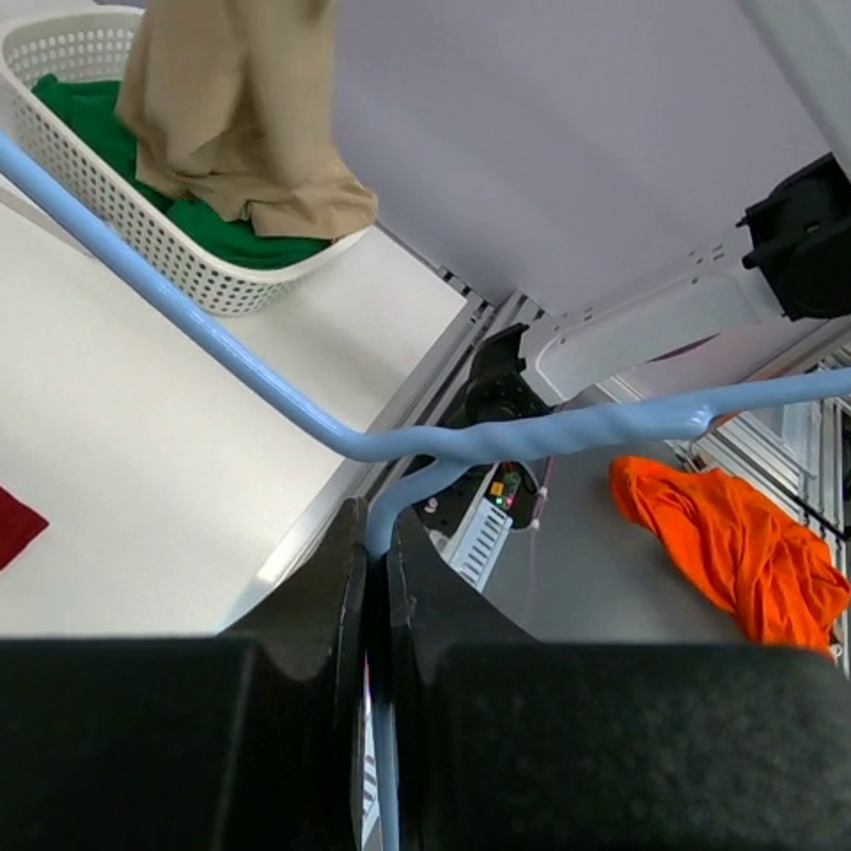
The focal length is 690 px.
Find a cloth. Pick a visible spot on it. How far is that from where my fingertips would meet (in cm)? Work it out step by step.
Where the fingertips would meet: pixel (382, 521), depth: about 14.9 cm
Cloth: pixel (756, 562), depth: about 74.0 cm
Forward = object depth - fingertip depth = 74.0 - 14.9 = 59.1 cm
Right of the fingertips: about 39.6 cm
Down from the fingertips: about 12.2 cm
Straight-line distance = sqrt(forward^2 + right^2 + down^2) = sqrt(59.1^2 + 39.6^2 + 12.2^2) = 72.2 cm
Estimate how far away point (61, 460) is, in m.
0.518
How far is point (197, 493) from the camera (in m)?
0.555
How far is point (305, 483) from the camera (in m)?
0.609
